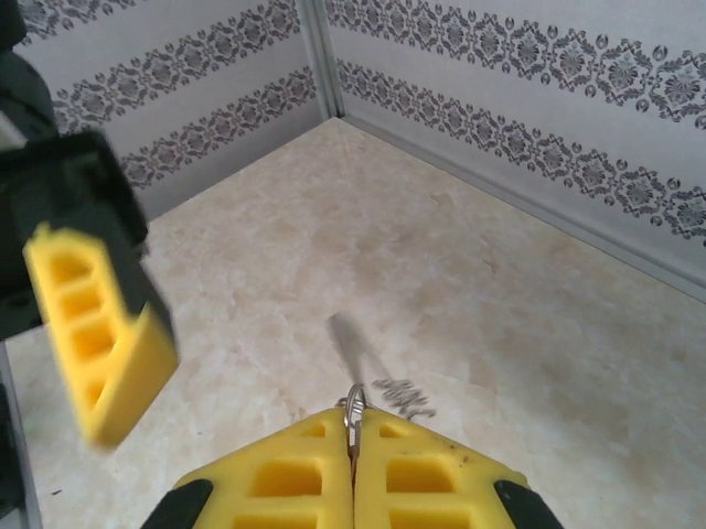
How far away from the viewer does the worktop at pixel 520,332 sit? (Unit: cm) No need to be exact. Roughly 51 cm from the viewpoint.
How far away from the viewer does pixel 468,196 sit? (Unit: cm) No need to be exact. Roughly 68 cm from the viewpoint.
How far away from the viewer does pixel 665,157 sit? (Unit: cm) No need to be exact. Roughly 48 cm from the viewpoint.
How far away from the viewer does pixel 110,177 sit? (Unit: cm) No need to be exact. Roughly 16 cm from the viewpoint.
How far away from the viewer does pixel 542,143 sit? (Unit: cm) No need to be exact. Roughly 60 cm from the viewpoint.
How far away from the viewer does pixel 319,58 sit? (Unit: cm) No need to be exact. Roughly 87 cm from the viewpoint.
